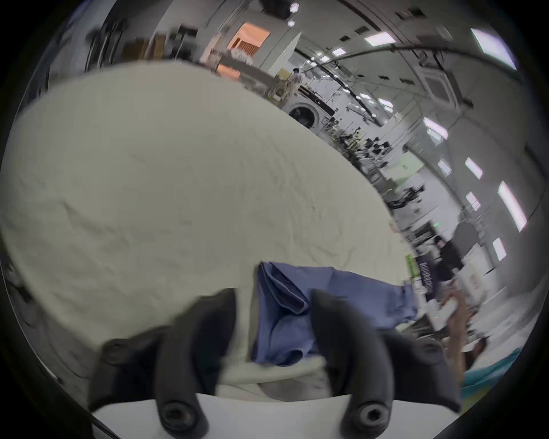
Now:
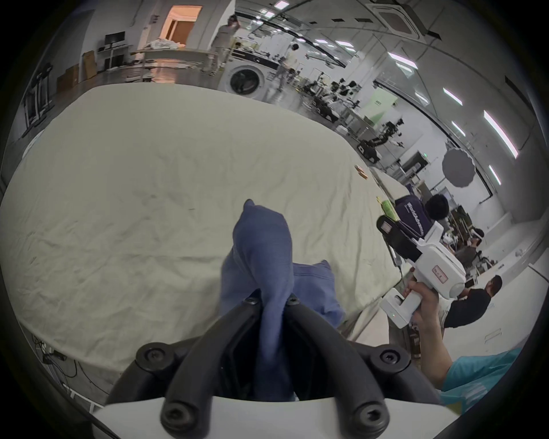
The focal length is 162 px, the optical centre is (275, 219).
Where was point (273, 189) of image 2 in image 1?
[356, 219]
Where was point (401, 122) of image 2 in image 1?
[423, 188]
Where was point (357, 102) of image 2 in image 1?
[385, 163]
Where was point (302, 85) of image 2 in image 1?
[338, 135]
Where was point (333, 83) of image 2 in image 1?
[367, 140]
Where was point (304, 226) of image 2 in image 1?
[375, 254]
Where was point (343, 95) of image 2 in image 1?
[375, 153]
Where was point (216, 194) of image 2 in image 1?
[328, 206]
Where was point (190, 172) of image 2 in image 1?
[307, 179]
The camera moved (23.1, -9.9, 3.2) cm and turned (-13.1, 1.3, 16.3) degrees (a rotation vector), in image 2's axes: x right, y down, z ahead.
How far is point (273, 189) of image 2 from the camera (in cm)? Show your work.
Same point in image 1: (356, 219)
Lens distortion: too large to triangulate
Estimated depth: about 43.7 cm
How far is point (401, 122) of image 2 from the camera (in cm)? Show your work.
Same point in image 1: (423, 188)
Lens distortion: too large to triangulate
Estimated depth: about 285.6 cm
